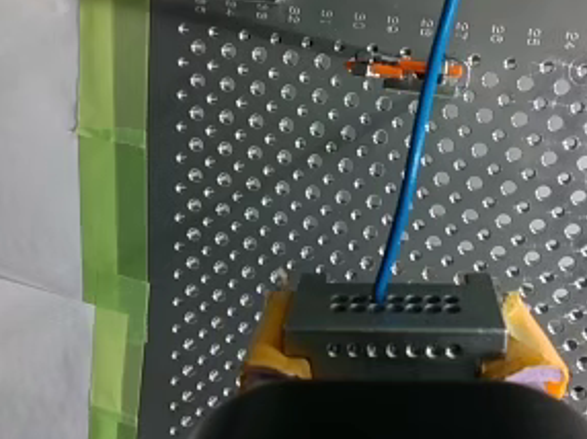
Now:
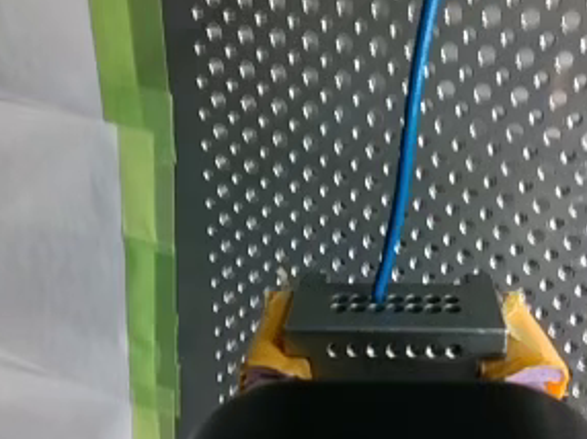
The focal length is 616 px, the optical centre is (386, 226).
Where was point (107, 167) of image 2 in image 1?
[81, 342]
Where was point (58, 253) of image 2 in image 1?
[22, 415]
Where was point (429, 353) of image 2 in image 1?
moved
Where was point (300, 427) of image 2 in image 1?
on the gripper
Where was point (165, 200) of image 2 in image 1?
[132, 375]
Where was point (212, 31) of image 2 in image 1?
[192, 235]
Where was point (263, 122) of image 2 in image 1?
[231, 313]
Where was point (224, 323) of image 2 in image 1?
out of view
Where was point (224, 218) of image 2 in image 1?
[187, 395]
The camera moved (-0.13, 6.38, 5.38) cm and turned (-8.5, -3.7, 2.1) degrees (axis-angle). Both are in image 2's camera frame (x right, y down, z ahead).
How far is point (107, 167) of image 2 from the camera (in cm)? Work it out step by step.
In image 1: (81, 342)
Lens distortion: small
Corrected for the turn = (81, 342) rotated by (8.5, 3.7, -2.1) degrees = (136, 257)
Disparity in y = 257 - 167 = 90 px
Pixels from centre = 257 - 226 = 31 px
Depth = (focal length × move down - pixels from centre × move ahead) / disparity = (616 × 6.38 - 31 × 5.38) / 90 = (3930.08 - 166.78) / 90 = 3763.3 / 90 = 41.8 cm
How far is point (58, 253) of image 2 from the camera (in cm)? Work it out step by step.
In image 1: (22, 415)
Lens distortion: small
Corrected for the turn = (22, 415) rotated by (8.5, 3.7, -2.1) degrees = (90, 326)
Disparity in y = 326 - 253 = 73 px
Pixels from centre = 326 - 226 = 100 px
Depth = (focal length × move down - pixels from centre × move ahead) / disparity = (616 × 6.38 - 100 × 5.38) / 73 = (3930.08 - 538) / 73 = 3392.08 / 73 = 46.5 cm
